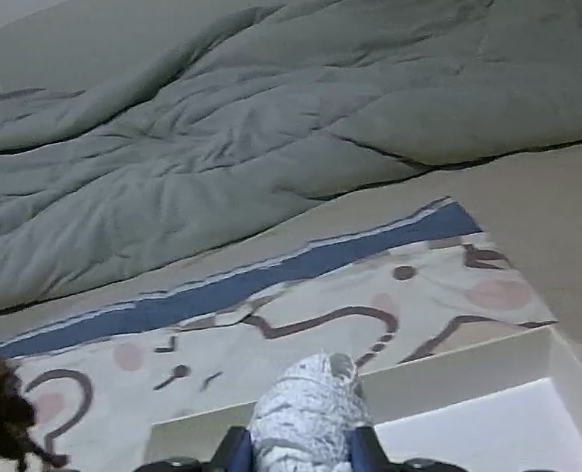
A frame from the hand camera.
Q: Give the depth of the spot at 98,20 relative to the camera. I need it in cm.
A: 110.2cm
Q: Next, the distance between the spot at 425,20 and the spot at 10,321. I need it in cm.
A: 86.6cm
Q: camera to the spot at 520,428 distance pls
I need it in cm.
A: 34.9cm
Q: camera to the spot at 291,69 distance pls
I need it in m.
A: 0.949m
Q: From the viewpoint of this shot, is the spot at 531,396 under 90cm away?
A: yes
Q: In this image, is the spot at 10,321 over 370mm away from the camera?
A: yes
